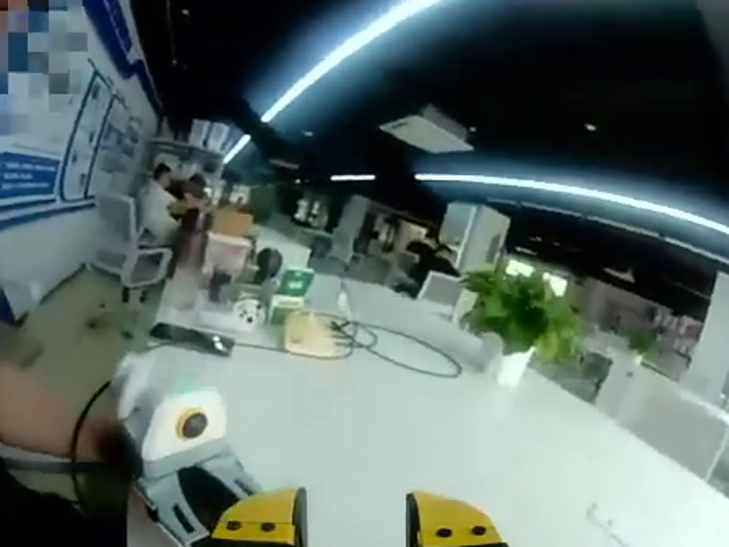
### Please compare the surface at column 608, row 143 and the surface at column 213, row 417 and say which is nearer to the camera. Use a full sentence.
Comparing how far the surface at column 608, row 143 and the surface at column 213, row 417 are from the camera, the nearer is the surface at column 213, row 417.

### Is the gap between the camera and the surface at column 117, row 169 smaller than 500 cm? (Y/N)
Y.

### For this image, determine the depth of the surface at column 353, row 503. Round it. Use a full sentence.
Looking through the camera, the surface at column 353, row 503 is about 31 cm away.

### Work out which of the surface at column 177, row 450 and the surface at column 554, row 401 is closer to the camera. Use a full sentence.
Of the two, the surface at column 177, row 450 and the surface at column 554, row 401, the one nearest the camera is the surface at column 177, row 450.

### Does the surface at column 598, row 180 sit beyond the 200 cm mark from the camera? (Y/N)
Y.

